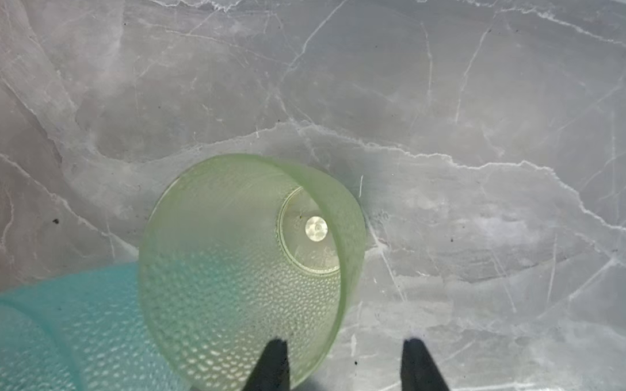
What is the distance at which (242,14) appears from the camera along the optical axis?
0.780 feet

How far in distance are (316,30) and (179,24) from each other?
95 mm

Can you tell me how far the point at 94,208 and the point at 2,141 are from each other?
94 millimetres

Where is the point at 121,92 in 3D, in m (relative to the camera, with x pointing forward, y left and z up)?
(0.270, 0.128, 0.067)

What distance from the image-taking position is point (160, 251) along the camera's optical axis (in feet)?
0.498

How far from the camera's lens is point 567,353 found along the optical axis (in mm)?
196

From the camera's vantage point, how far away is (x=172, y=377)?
7.26 inches

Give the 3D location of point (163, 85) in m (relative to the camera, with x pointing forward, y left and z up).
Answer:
(0.259, 0.098, 0.069)

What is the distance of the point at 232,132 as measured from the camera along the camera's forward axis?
24.6 centimetres

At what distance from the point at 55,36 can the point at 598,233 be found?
364 mm

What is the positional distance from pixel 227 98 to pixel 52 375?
0.154 meters

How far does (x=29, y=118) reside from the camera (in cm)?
29.6

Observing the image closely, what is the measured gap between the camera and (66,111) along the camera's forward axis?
28.5cm

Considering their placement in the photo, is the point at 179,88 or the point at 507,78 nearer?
the point at 507,78

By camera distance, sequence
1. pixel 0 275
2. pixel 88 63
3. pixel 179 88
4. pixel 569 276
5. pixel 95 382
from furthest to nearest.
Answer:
pixel 0 275, pixel 88 63, pixel 179 88, pixel 569 276, pixel 95 382

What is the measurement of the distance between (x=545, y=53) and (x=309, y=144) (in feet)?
0.451

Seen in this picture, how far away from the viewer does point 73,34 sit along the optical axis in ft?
0.917

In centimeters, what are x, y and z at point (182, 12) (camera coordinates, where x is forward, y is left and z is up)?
(25.1, 8.5, 11.4)

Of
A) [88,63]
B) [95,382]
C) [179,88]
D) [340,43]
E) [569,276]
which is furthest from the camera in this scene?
[88,63]

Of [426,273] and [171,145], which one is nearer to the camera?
[426,273]

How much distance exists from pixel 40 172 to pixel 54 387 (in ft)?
0.660

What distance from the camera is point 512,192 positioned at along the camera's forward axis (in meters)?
0.197

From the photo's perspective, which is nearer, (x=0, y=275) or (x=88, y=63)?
(x=88, y=63)
